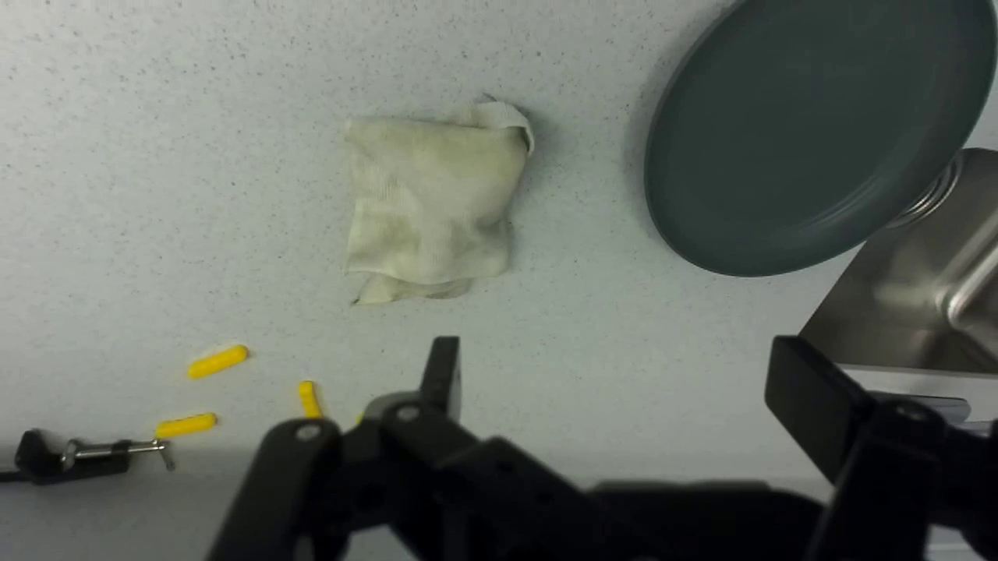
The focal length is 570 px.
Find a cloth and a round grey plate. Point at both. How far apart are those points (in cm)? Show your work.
Cloth: pixel (434, 170), depth: about 41.1 cm
Round grey plate: pixel (822, 102), depth: about 41.4 cm
Gap in the image plane: about 28.5 cm
Depth gap = 41.4 - 41.1 = 0.3 cm
Distance = sqrt(gap in the image plane^2 + depth gap^2) = sqrt(28.5^2 + 0.3^2) = 28.5 cm
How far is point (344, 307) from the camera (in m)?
0.49
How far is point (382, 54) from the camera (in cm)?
36.8
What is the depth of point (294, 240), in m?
0.45
